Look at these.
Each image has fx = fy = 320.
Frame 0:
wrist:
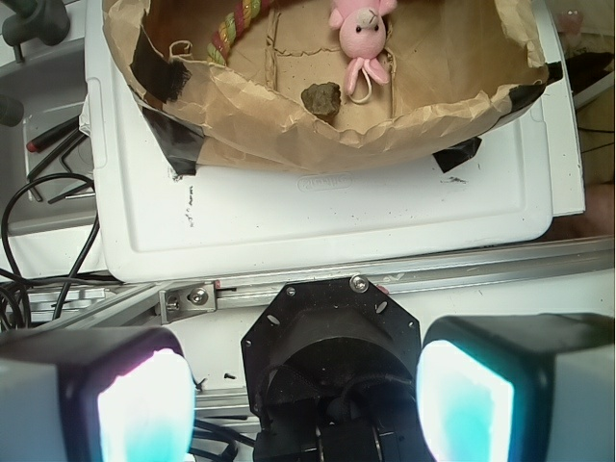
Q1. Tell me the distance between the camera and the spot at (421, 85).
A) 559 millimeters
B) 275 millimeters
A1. B)

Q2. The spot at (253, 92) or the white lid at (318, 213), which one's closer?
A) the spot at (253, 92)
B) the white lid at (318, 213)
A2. A)

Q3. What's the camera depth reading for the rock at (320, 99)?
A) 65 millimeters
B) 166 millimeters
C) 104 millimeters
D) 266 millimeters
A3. D)

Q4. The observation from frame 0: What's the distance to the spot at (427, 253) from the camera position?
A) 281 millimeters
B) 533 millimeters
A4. A)

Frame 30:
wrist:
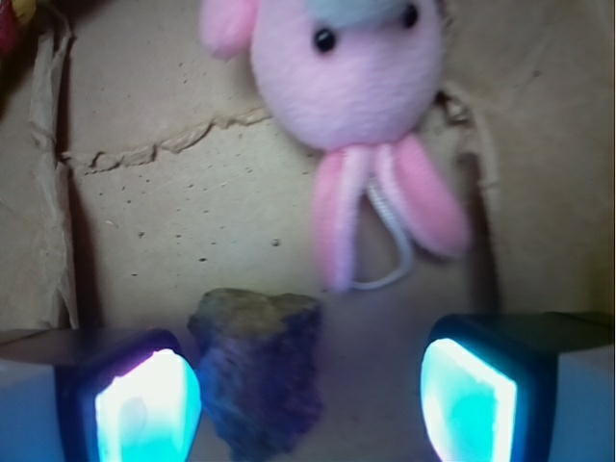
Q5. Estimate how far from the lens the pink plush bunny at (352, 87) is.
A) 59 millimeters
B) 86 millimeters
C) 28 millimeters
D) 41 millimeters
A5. A)

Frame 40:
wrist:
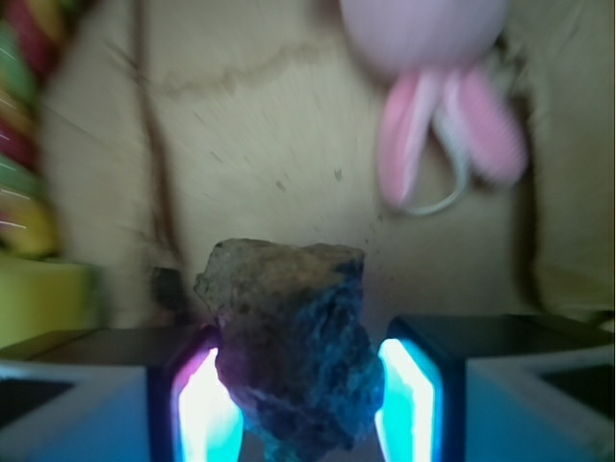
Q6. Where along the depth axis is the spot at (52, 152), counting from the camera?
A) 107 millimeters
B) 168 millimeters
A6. A)

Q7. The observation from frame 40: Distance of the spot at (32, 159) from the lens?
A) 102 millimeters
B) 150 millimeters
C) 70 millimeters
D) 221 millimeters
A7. A)

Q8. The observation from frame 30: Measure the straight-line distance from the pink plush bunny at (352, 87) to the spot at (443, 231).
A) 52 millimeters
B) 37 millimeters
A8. B)

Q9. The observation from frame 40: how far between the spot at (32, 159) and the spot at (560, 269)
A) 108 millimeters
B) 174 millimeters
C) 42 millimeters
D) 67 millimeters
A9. B)

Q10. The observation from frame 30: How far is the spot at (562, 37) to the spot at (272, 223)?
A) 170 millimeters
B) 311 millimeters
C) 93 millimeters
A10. C)

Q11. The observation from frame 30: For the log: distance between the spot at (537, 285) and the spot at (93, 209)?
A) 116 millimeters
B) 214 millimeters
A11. A)

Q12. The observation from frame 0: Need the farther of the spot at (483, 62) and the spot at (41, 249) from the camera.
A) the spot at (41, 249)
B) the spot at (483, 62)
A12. A)

